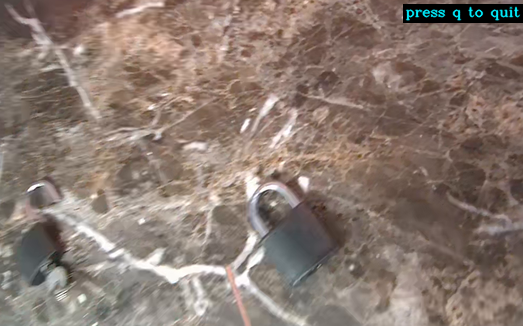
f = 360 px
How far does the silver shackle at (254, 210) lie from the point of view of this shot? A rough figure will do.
8 inches
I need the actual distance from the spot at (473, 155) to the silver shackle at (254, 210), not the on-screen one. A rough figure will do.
4 inches
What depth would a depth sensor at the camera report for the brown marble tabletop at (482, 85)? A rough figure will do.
7 inches
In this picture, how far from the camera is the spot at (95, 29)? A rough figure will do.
11 inches
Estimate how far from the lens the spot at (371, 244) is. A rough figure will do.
7 inches
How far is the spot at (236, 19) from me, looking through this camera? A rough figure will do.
9 inches
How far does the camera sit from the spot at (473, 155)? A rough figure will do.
6 inches
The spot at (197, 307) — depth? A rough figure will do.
8 inches
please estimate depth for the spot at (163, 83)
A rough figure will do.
10 inches
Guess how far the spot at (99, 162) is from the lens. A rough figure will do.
10 inches
